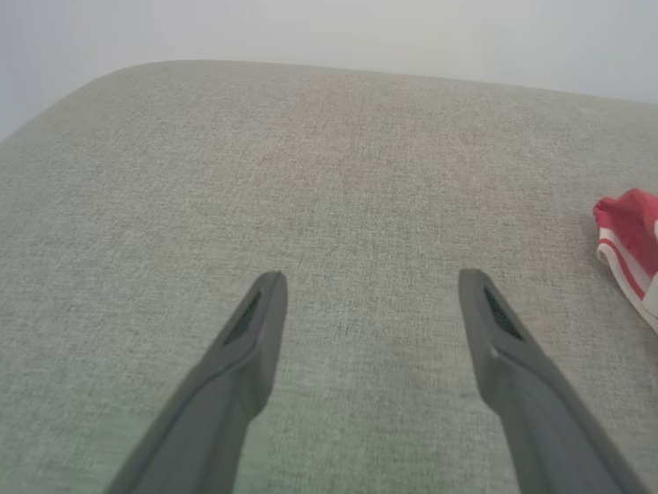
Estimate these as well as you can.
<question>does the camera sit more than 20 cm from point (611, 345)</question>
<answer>Nope.</answer>
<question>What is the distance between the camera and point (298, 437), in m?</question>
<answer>0.150 m.</answer>
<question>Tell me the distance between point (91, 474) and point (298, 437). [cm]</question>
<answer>6.5 cm.</answer>
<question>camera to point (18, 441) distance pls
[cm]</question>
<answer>15.7 cm.</answer>
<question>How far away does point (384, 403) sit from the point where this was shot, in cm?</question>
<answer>15.4 cm.</answer>
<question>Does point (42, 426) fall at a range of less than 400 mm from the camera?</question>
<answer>Yep.</answer>
